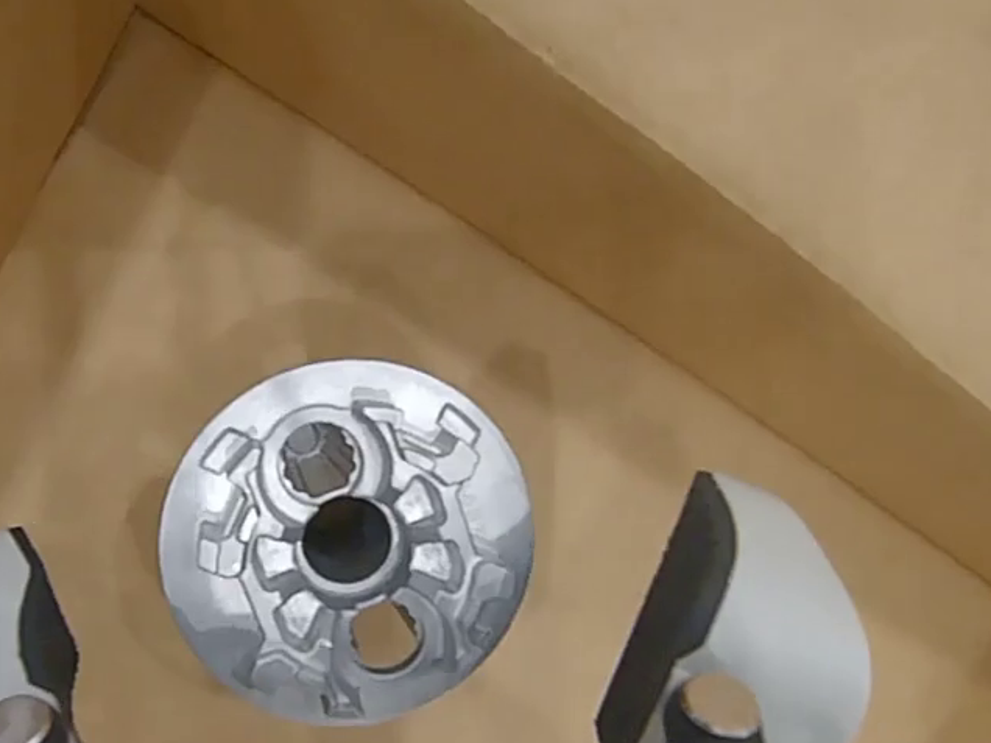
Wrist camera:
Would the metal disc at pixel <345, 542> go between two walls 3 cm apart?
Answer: No
